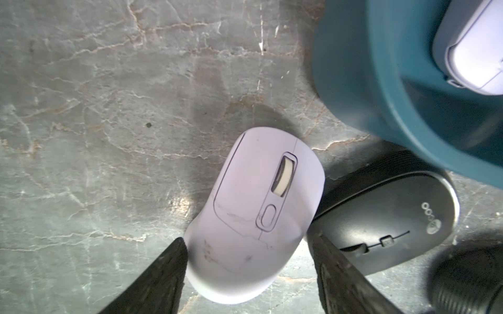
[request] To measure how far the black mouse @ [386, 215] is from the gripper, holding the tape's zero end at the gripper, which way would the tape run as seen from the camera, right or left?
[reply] Right.
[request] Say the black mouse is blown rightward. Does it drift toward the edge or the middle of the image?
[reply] The edge.
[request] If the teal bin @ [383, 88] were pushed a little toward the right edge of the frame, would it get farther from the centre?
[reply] Yes.
